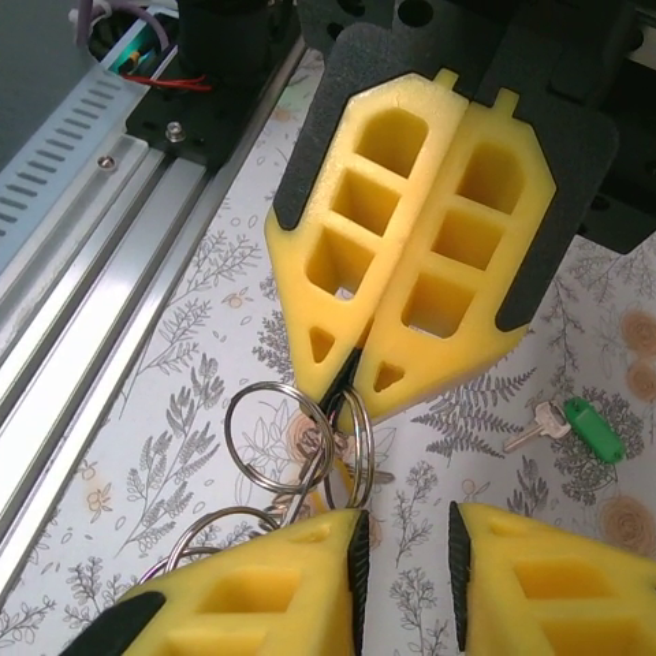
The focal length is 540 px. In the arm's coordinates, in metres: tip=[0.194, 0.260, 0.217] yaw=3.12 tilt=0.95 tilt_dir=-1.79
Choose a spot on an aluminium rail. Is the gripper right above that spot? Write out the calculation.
Aluminium rail: pixel (84, 286)
Spot straight below the gripper: (297, 584)
Offset right in the image ≈ -0.139 m
Offset up in the image ≈ 0.161 m
Image right, in the arm's axes = (cos(yaw), sin(yaw)) = (cos(3.12), sin(3.12)) = (-1.000, 0.022)
Image up, in the arm's axes = (-sin(yaw), cos(yaw)) = (-0.022, -1.000)
Move = offset right × image right + offset up × image up = -0.139 × (-1.000, 0.022) + 0.161 × (-0.022, -1.000) = (0.135, -0.164) m
Goal = tip + move = (0.194, 0.260) + (0.135, -0.164) = (0.329, 0.096) m
Distance to move = √(0.135² + (-0.164)²) = 0.212 m
Lined up (within 0.02 m)? 0.212 ≥ 0.02, so no
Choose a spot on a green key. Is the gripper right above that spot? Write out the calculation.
Green key: pixel (582, 427)
Spot straight below the gripper: (297, 584)
Offset right in the image ≈ 0.174 m
Offset up in the image ≈ 0.093 m
Image right, in the arm's axes = (cos(yaw), sin(yaw)) = (cos(3.12), sin(3.12)) = (-1.000, 0.022)
Image up, in the arm's axes = (-sin(yaw), cos(yaw)) = (-0.022, -1.000)
Move = offset right × image right + offset up × image up = 0.174 × (-1.000, 0.022) + 0.093 × (-0.022, -1.000) = (-0.176, -0.089) m
Goal = tip + move = (0.194, 0.260) + (-0.176, -0.089) = (0.018, 0.171) m
Distance to move = √((-0.176)² + (-0.089)²) = 0.197 m
Lined up (within 0.02 m)? 0.197 ≥ 0.02, so no
